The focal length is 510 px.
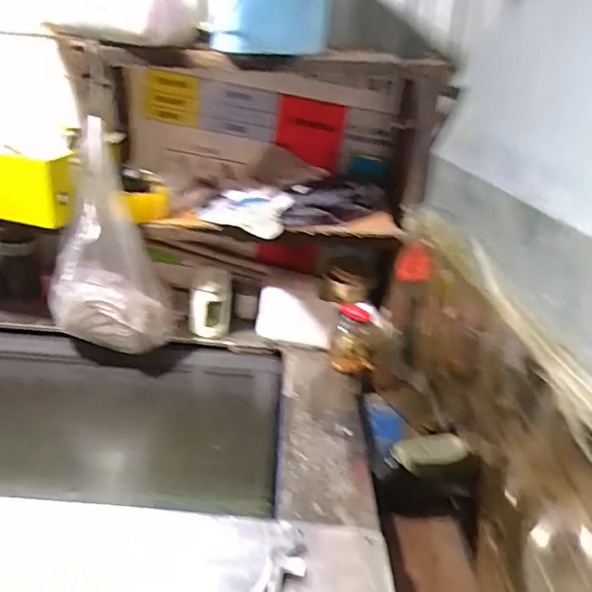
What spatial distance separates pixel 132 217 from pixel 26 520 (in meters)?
0.535

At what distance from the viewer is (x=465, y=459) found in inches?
29.19

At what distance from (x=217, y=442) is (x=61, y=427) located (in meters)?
0.255

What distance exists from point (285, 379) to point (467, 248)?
16.24 inches

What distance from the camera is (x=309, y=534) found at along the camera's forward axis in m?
0.626

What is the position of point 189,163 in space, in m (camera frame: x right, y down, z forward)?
(-0.242, -0.300, 1.156)

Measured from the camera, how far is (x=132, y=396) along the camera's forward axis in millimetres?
915

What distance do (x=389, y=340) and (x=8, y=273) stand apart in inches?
36.12

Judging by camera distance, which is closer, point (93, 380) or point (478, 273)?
point (478, 273)

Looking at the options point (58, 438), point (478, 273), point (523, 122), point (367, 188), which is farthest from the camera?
point (367, 188)

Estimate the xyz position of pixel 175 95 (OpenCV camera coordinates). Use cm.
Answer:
(-25.6, -42.4, 107.8)

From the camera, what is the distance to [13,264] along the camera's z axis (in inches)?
47.95

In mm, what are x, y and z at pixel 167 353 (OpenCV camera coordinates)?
(-265, 118, 1048)

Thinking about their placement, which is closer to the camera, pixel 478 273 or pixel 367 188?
pixel 478 273

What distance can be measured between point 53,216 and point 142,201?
0.154m

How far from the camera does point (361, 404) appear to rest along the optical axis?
1041mm

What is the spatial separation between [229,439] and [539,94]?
78.7 cm

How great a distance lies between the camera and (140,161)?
1.180 meters

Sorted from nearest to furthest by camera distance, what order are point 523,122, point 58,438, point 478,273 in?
1. point 478,273
2. point 58,438
3. point 523,122

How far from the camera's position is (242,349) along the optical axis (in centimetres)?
108.0

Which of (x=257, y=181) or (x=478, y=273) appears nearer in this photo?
(x=478, y=273)

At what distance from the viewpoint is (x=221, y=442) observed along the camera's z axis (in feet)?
2.664

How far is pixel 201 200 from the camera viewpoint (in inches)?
40.07
